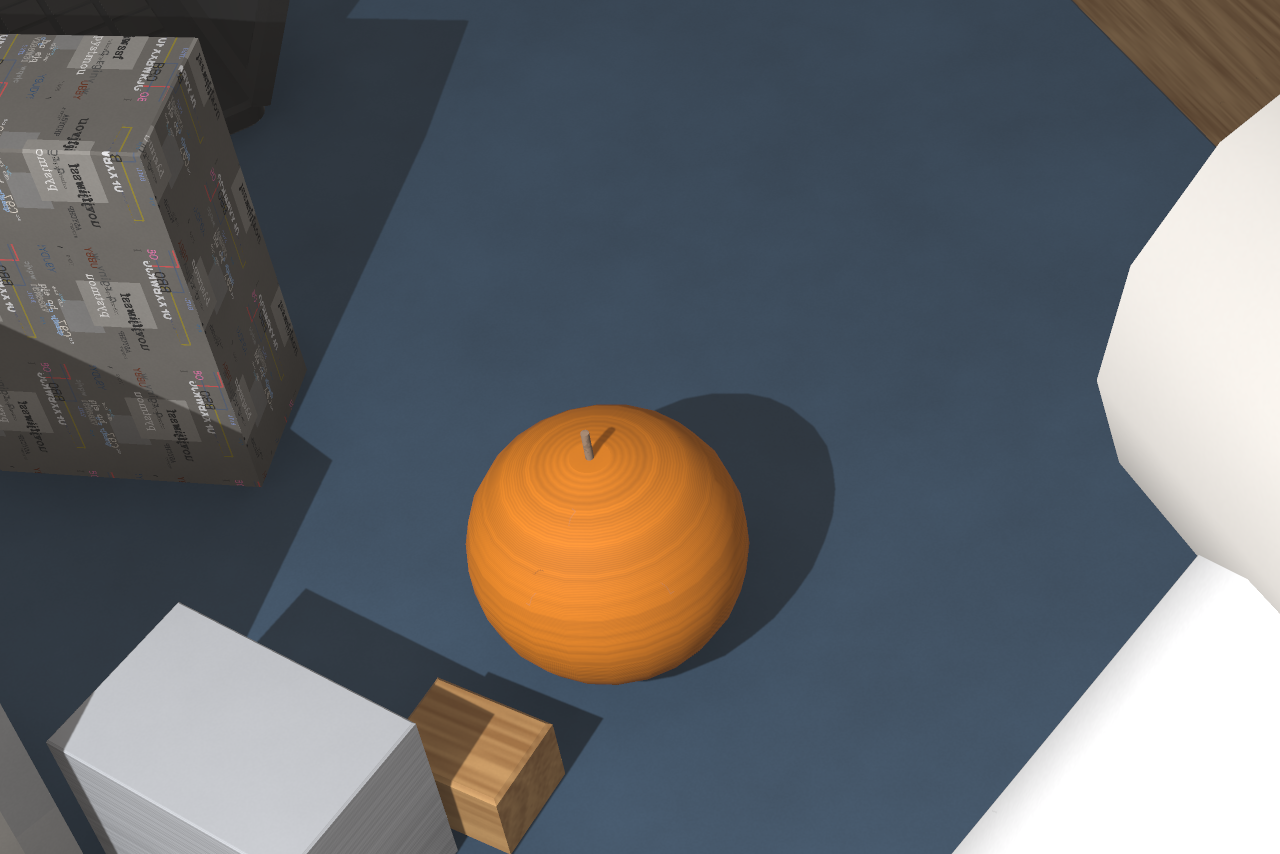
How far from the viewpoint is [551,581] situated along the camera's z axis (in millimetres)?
643

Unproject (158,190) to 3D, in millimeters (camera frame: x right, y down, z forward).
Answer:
(-141, -69, 674)

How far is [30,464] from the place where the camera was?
780mm

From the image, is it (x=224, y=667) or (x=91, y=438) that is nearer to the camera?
(x=224, y=667)

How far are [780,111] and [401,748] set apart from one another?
1.131 ft

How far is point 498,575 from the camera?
654 millimetres

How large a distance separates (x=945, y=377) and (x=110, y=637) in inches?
11.16

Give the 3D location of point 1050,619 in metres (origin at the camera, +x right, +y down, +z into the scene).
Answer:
(0.123, 0.058, 0.690)

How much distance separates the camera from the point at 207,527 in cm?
75.7

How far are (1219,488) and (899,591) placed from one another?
417 mm

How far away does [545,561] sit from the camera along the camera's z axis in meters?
0.64

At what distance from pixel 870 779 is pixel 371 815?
14.6 centimetres

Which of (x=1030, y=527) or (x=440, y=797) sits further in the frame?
(x=1030, y=527)

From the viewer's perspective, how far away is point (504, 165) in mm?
863

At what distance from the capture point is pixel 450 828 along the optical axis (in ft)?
2.14

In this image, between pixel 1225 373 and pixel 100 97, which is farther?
pixel 100 97

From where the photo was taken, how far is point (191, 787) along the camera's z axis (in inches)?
23.94

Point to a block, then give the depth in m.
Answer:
[487, 762], 0.646 m
